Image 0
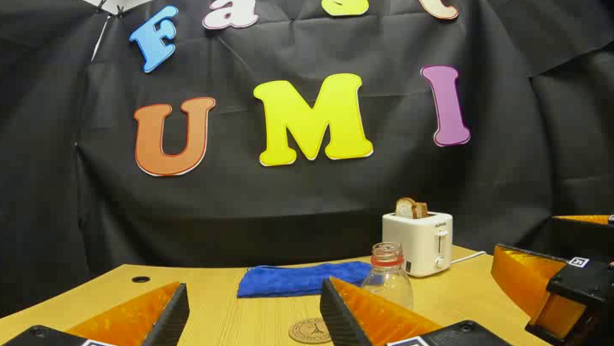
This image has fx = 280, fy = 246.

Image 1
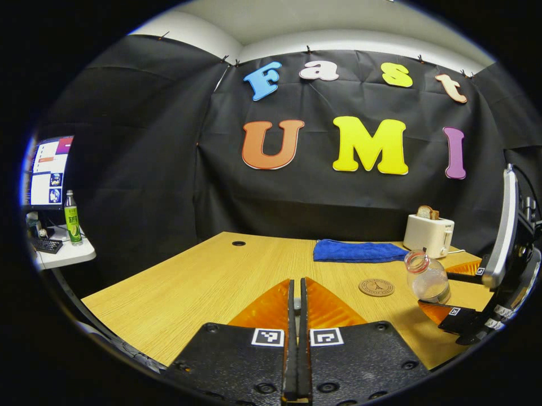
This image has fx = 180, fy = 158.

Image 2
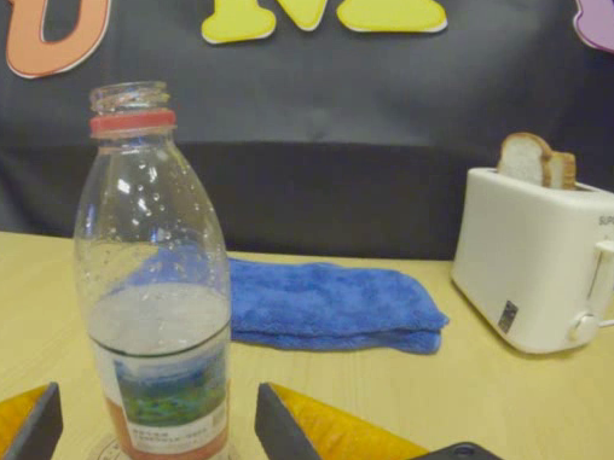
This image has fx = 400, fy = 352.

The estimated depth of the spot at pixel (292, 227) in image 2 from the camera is 21.4 in.
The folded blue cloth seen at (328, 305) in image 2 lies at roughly 13.7 in from the camera.
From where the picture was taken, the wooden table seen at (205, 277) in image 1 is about 14.7 in away.
